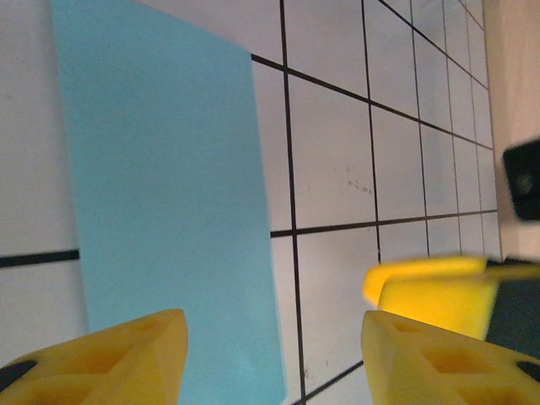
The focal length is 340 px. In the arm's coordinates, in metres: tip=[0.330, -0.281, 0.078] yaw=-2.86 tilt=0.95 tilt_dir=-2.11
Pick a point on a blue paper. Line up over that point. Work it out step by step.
Blue paper: at (158, 94)
Spot straight below the gripper: (159, 298)
Error right in the image: about -0.006 m
Error up in the image: about 0.088 m
Image right, in the arm's axes = (cos(yaw), sin(yaw)) = (cos(-2.86), sin(-2.86)) = (-0.961, -0.278)
Image up, in the arm's axes = (-sin(yaw), cos(yaw)) = (0.278, -0.961)
Move = error right * image right + error up * image up = -0.006 * (-0.961, -0.278) + 0.088 * (0.278, -0.961) = (0.030, -0.083) m
Target = tip + move = (0.330, -0.281) + (0.030, -0.083) = (0.360, -0.364) m
Distance to move = sqrt(0.030^2 + (-0.083)^2) = 0.088 m
Already lined up (within 0.02 m)? 0.088 >= 0.02, so no
